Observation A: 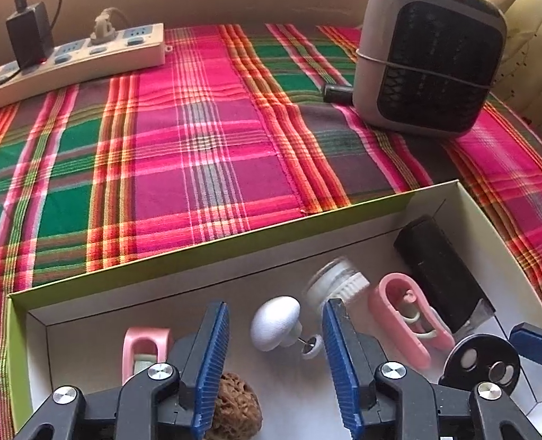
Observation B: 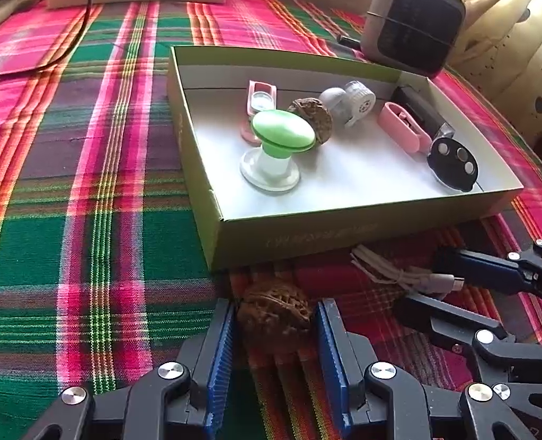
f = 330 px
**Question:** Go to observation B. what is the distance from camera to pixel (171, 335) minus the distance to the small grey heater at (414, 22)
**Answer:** About -18.5 centimeters.

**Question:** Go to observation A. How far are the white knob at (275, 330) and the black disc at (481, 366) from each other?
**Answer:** They're about 10.0 centimeters apart.

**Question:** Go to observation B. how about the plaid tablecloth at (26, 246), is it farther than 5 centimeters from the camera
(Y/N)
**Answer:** Y.

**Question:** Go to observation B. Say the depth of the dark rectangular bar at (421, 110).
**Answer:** About 24.4 centimeters from the camera.

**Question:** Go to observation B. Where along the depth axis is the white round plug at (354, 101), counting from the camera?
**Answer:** About 22.4 centimeters from the camera.

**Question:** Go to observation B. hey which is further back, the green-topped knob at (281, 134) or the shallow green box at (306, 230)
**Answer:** The green-topped knob, it's more distant.

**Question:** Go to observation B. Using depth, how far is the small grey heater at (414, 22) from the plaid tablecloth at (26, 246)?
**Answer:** About 41.2 centimeters apart.

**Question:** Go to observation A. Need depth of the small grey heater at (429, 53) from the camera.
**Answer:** Looks like 19.1 centimeters.

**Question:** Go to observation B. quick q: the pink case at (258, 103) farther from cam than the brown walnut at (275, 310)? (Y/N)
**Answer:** Y.

